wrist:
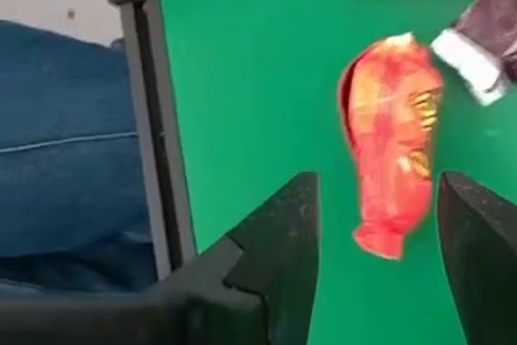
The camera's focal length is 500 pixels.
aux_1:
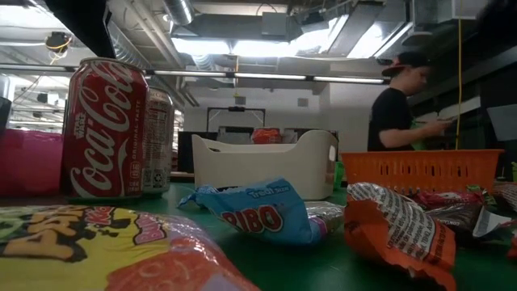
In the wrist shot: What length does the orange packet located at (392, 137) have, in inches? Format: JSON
{"value_in": 3.0}
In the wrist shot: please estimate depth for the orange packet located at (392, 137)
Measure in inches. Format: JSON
{"value_in": 6.6}
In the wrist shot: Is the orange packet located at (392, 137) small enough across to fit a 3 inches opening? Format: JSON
{"value": true}
